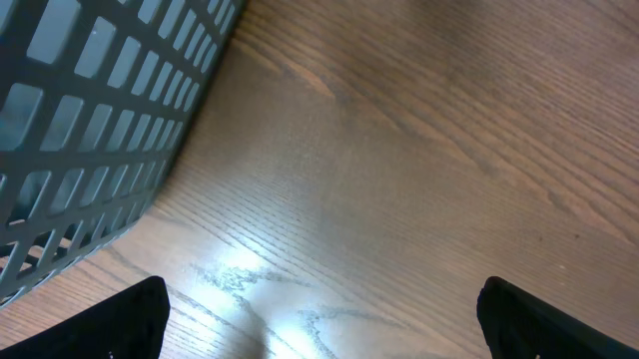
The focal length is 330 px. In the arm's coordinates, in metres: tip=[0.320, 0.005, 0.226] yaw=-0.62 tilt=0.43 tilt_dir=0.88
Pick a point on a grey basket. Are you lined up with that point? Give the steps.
Grey basket: pixel (110, 60)
Where the gripper would land: (312, 206)
Error right in the image ≈ -0.097 m
Error up in the image ≈ 0.087 m
Image right, in the arm's axes = (cos(yaw), sin(yaw)) = (cos(-0.62), sin(-0.62)) = (0.814, -0.581)
Image up, in the arm's axes = (-sin(yaw), cos(yaw)) = (0.581, 0.814)
Move = error right * image right + error up * image up = -0.097 * (0.814, -0.581) + 0.087 * (0.581, 0.814) = (-0.028, 0.127) m
Goal = tip + move = (0.320, 0.005) + (-0.028, 0.127) = (0.292, 0.132) m
Distance to move = sqrt((-0.028)^2 + 0.127^2) = 0.130 m
Lined up (within 0.02 m)? 0.130 >= 0.02, so no
